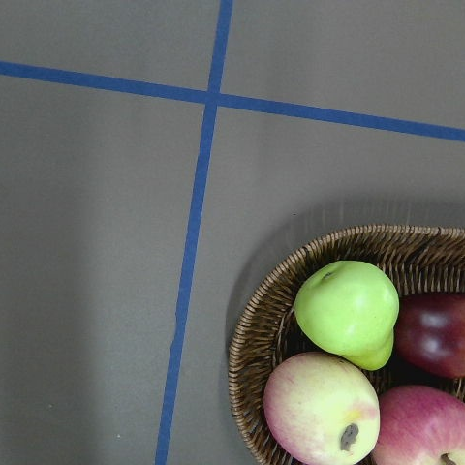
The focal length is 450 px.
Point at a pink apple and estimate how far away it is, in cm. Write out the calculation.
Position in the image: (321, 402)
Endpoints: (264, 408), (378, 408)
Apparent span = 378 - 264 = 114 px
True span: about 7.9 cm
Depth = focal length * true span / apparent span = 450 * 7.9 / 114 = 31.2 cm
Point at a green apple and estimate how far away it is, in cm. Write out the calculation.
Position in the image: (347, 305)
Endpoints: (330, 351), (372, 265)
Apparent span = sqrt((372 - 330)^2 + (351 - 265)^2) = 96 px
True span: about 6.9 cm
Depth = focal length * true span / apparent span = 450 * 6.9 / 96 = 32.3 cm
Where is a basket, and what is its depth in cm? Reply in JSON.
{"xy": [424, 259], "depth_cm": 36.6}
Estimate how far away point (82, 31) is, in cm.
34.2
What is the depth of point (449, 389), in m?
0.387
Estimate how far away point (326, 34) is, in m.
0.353
